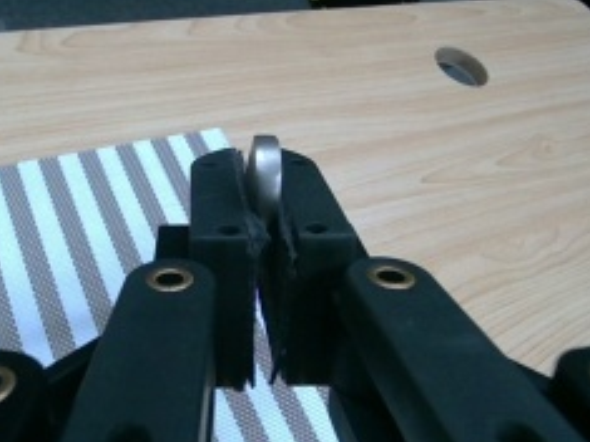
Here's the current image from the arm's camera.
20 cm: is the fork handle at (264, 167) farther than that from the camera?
No
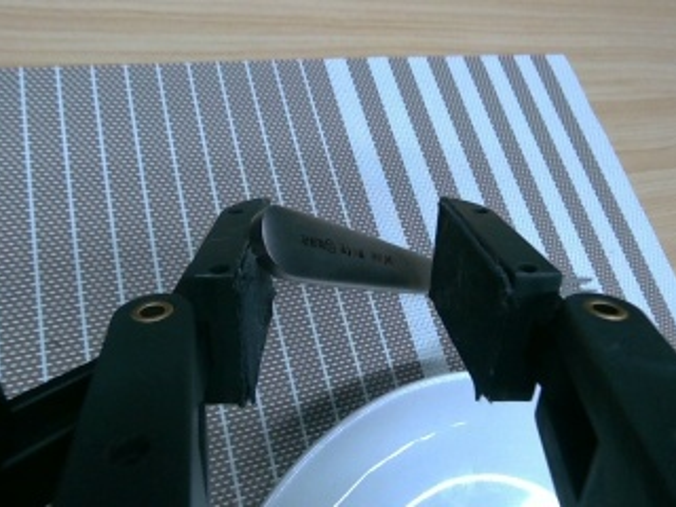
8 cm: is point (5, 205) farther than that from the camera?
Yes
